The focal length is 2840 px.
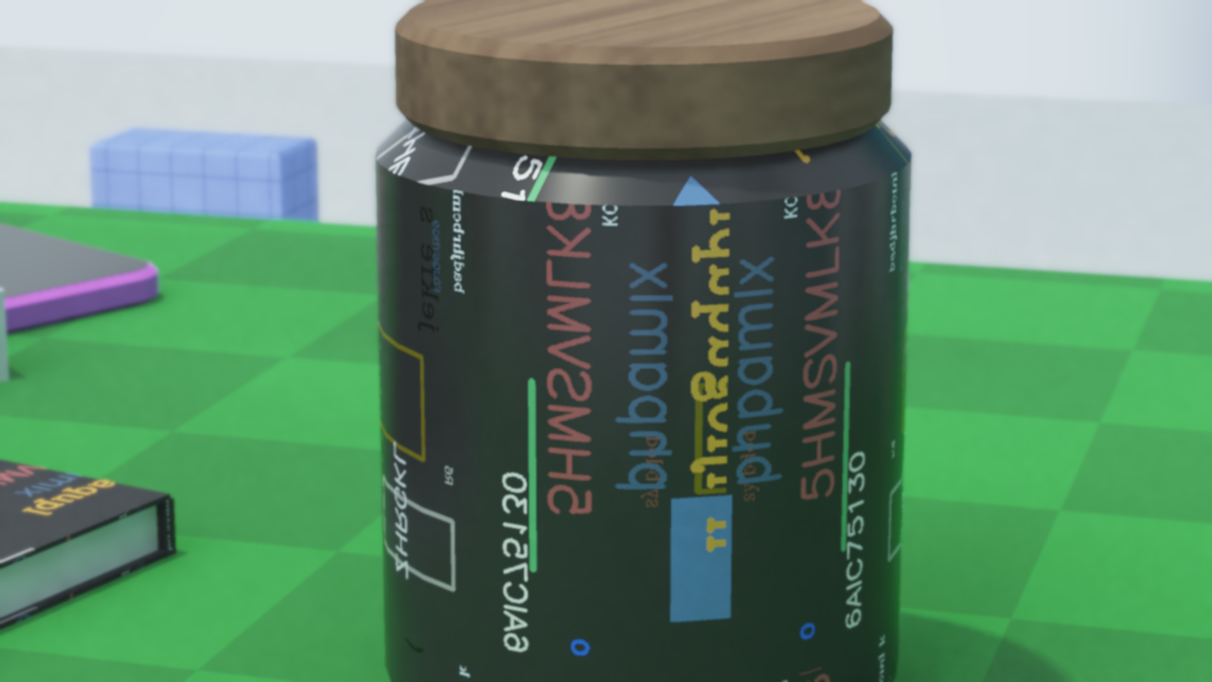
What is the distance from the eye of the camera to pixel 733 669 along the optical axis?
38.8cm

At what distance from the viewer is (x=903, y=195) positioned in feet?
1.297

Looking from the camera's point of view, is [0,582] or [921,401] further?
[921,401]

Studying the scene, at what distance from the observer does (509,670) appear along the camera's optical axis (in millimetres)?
391

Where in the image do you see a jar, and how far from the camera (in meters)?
[642, 342], 0.374 meters

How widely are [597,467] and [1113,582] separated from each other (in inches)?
5.18

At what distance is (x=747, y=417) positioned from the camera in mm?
379

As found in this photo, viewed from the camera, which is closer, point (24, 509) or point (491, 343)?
point (491, 343)

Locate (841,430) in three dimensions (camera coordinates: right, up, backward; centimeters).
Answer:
(3.2, -1.2, -38.9)

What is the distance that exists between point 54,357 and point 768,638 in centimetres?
26.9

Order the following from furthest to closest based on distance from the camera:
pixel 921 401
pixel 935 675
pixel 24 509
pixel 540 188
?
pixel 921 401, pixel 24 509, pixel 935 675, pixel 540 188

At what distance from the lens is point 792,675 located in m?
0.392

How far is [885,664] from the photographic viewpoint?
1.344 ft

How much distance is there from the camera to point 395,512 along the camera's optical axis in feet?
1.329

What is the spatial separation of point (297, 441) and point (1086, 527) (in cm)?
15.4

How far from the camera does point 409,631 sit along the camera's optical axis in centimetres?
40.5

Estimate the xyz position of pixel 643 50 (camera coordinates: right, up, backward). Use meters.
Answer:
(0.005, 0.038, -0.369)

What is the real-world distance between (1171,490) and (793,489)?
160mm
